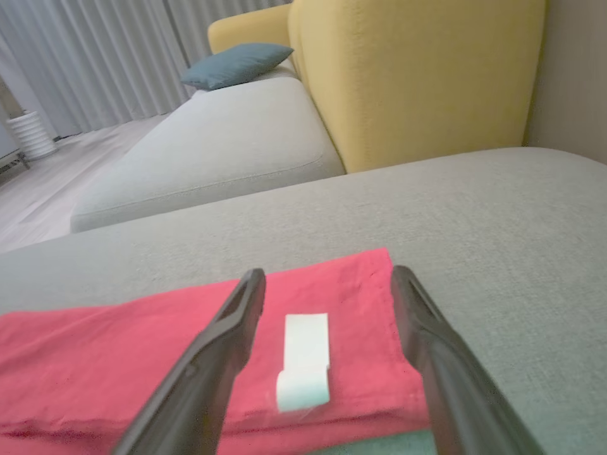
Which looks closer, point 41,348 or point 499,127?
point 41,348

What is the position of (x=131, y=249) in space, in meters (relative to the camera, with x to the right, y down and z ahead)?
(-0.186, 0.025, 0.346)

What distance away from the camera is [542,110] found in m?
0.489

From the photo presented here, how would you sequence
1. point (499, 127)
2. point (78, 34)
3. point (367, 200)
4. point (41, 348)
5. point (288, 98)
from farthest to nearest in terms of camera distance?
1. point (78, 34)
2. point (288, 98)
3. point (499, 127)
4. point (367, 200)
5. point (41, 348)

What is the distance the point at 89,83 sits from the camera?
339.6cm

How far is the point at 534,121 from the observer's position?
1.665ft

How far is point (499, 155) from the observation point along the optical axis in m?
0.399

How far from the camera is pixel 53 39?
3175 millimetres

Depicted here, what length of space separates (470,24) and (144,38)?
144.12 inches

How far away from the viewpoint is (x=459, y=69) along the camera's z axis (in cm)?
45.5

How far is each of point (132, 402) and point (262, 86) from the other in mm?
1309

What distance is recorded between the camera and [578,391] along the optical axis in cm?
14.0

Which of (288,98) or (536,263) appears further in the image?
(288,98)

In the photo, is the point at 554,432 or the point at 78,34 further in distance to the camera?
the point at 78,34

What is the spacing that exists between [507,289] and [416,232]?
88 millimetres

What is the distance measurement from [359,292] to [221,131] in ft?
2.202

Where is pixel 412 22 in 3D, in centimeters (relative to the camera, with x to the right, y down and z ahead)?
(14.7, -27.5, 42.6)

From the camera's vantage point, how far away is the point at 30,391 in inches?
6.80

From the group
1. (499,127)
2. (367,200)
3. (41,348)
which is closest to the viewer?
(41,348)

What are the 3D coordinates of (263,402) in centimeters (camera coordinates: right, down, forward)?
(-2.1, 8.9, 15.3)

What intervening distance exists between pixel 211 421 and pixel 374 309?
0.135 meters

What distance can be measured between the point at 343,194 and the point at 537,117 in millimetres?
399

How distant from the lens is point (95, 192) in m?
0.647
